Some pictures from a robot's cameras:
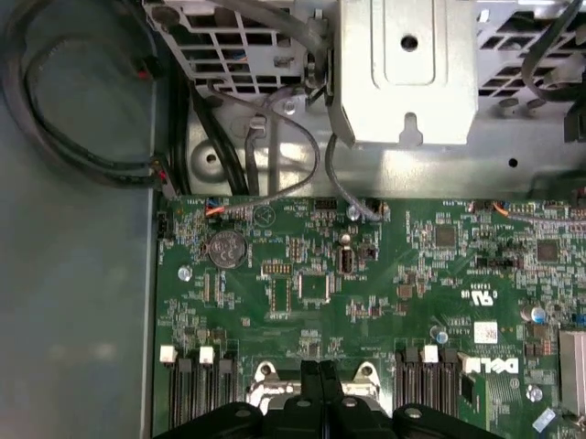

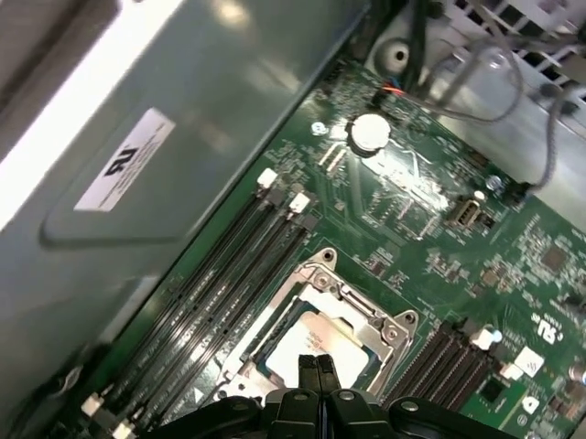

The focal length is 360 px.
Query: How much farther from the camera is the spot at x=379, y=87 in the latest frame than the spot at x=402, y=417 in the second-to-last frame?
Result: 0.098m
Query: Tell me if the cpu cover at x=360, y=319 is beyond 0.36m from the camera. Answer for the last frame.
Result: No
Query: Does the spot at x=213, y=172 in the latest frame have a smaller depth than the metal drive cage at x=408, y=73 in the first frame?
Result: No
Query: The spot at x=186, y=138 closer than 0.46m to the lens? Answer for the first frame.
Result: Yes
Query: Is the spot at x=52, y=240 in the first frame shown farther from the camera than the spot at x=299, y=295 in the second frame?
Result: No
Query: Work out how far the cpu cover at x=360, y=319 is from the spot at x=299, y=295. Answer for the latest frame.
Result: Around 0.034m
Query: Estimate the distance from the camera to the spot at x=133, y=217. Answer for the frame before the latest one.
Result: Around 0.181m
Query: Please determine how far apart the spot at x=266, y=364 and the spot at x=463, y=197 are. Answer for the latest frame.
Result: Around 0.139m
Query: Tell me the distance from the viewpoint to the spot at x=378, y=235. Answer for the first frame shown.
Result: Around 0.204m
